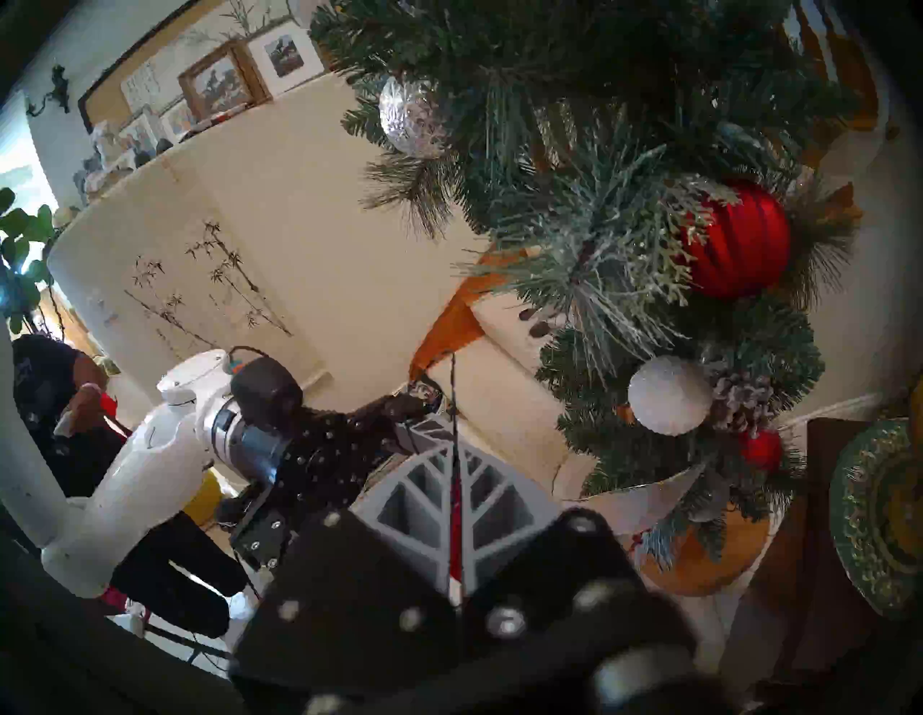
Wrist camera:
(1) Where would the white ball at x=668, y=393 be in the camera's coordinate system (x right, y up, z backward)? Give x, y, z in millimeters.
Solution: 171, -31, -268
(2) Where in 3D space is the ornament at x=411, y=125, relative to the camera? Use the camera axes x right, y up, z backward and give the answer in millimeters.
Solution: -33, 176, -255
